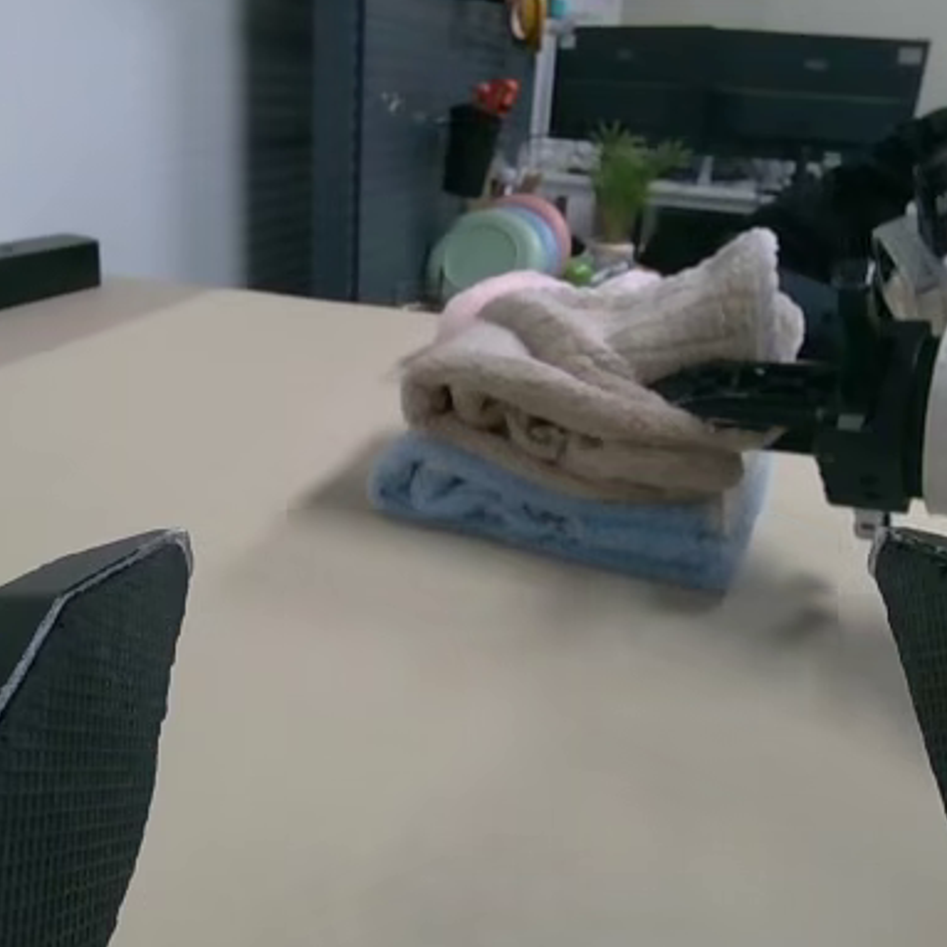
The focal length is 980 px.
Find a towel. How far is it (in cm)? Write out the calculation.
Position in the image: (428, 480)
Edges: (370, 500), (753, 524)
Apparent span = √((753 - 370)² + (524 - 500)²) = 384 px
Physical span ≈ 15.7 cm
Distance = focal length · physical span / apparent span = 980 · 15.7 / 384 = 40.1 cm
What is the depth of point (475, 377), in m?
0.390
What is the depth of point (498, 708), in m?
0.284
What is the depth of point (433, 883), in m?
0.214
